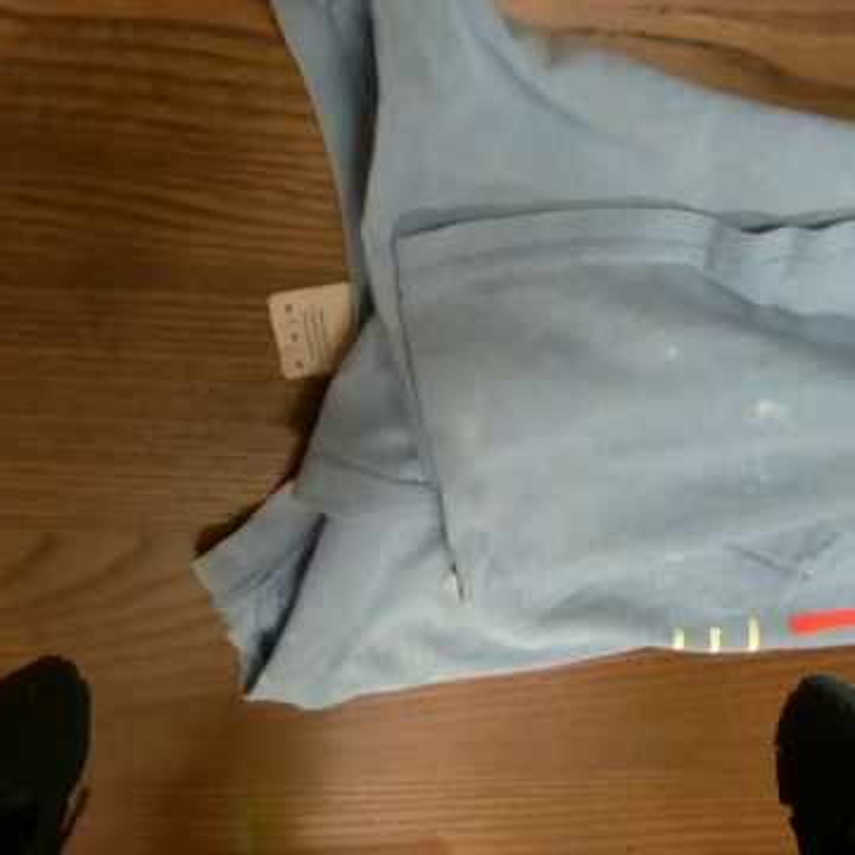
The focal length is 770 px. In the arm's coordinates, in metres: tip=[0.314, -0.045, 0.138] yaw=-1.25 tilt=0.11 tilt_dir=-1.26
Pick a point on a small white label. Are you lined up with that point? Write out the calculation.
Small white label: at (312, 309)
Spot straight below the gripper: (384, 346)
Error right in the image ≈ -0.020 m
Error up in the image ≈ 0.004 m
Image right, in the arm's axes = (cos(yaw), sin(yaw)) = (cos(-1.25), sin(-1.25)) = (0.315, -0.949)
Image up, in the arm's axes = (-sin(yaw), cos(yaw)) = (0.949, 0.315)
Move = error right × image right + error up × image up = -0.020 × (0.315, -0.949) + 0.004 × (0.949, 0.315) = (-0.003, 0.020) m
Target = tip + move = (0.314, -0.045) + (-0.003, 0.020) = (0.311, -0.025) m
Distance to move = √((-0.003)² + 0.020²) = 0.02022 m
Lined up (within 0.02 m)? 0.02022 ≥ 0.02, so no
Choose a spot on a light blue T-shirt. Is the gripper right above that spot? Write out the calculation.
Light blue T-shirt: at (682, 431)
Spot straight below the gripper: (384, 346)
Error right in the image ≈ 0.088 m
Error up in the image ≈ -0.029 m
Image right, in the arm's axes = (cos(yaw), sin(yaw)) = (cos(-1.25), sin(-1.25)) = (0.315, -0.949)
Image up, in the arm's axes = (-sin(yaw), cos(yaw)) = (0.949, 0.315)
Move = error right × image right + error up × image up = 0.088 × (0.315, -0.949) + (-0.029) × (0.949, 0.315) = (0.000, -0.093) m
Target = tip + move = (0.314, -0.045) + (0.000, -0.093) = (0.314, -0.138) m
Distance to move = √(0.000² + (-0.093)²) = 0.093 m
Lined up (within 0.02 m)? 0.093 ≥ 0.02, so no
